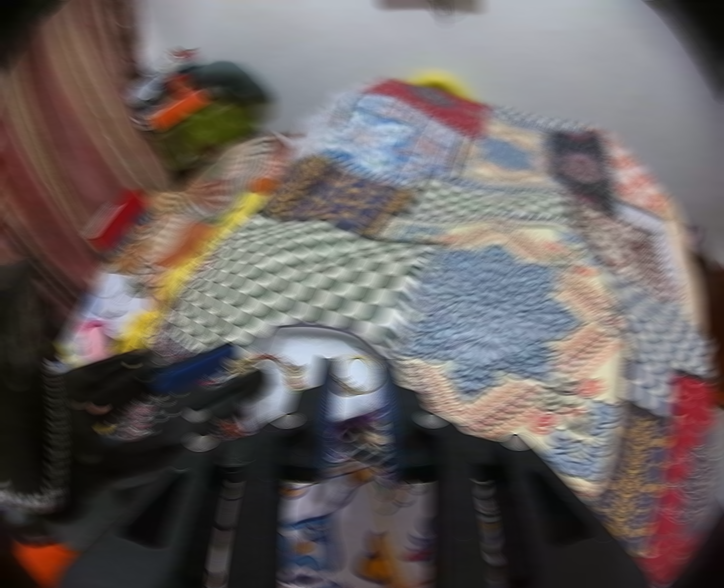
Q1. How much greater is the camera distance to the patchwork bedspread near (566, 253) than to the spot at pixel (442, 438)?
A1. 12.6 cm

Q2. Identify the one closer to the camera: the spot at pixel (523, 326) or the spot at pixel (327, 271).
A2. the spot at pixel (523, 326)

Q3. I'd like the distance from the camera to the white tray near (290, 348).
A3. 19.6 cm

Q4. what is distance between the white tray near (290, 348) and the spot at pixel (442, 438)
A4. 14.5 cm

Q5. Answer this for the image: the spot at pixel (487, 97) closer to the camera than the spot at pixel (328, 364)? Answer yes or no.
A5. no

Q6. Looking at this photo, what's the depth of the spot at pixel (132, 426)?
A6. 21.1 cm

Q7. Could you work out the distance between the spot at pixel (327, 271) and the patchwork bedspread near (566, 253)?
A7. 22.0 cm

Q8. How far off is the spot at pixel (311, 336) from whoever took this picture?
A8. 19.8 cm

